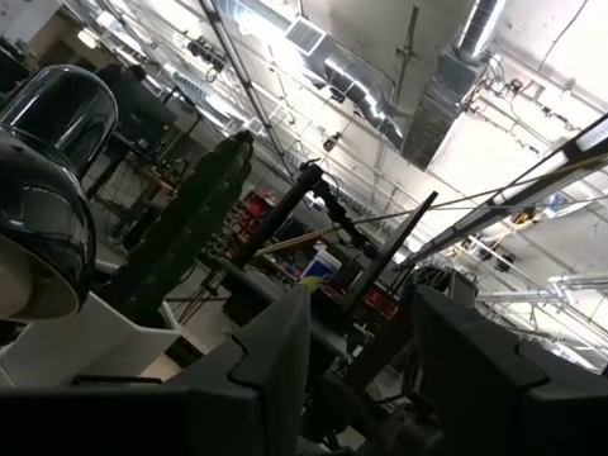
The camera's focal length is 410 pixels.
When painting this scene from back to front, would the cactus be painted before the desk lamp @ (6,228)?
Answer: yes
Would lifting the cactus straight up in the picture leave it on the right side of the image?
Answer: no
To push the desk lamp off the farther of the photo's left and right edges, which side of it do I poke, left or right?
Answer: left
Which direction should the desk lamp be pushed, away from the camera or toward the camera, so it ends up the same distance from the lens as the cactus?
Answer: away from the camera
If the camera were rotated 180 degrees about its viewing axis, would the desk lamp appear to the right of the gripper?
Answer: yes
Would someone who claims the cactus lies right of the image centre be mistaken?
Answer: yes
